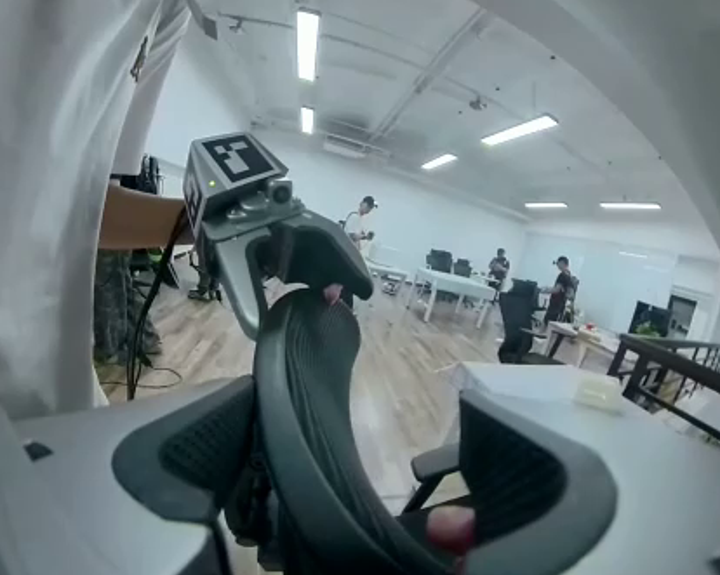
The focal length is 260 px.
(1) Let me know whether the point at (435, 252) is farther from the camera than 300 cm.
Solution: Yes
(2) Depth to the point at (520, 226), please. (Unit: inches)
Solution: Around 213.2 in
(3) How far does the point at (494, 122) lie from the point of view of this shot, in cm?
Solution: Around 347.2 cm
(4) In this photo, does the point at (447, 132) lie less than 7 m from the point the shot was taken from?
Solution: Yes
